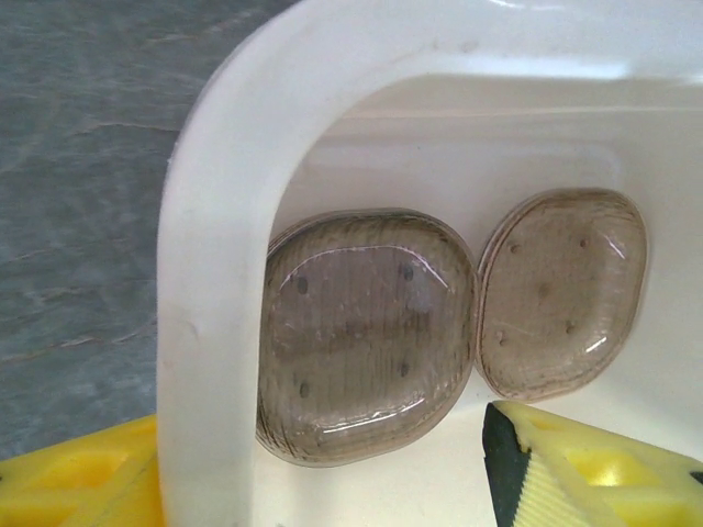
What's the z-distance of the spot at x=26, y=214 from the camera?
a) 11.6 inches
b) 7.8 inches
b

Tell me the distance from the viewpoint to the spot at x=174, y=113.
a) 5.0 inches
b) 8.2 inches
b

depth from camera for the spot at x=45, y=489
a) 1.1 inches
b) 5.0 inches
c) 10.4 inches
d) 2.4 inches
d

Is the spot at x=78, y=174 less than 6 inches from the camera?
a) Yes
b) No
b

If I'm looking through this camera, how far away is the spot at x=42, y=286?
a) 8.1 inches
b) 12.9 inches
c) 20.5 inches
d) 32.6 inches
a

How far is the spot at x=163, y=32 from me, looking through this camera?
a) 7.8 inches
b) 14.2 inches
a

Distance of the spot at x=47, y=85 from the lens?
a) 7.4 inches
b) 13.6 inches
a

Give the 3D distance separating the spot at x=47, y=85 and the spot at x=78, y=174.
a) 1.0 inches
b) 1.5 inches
b

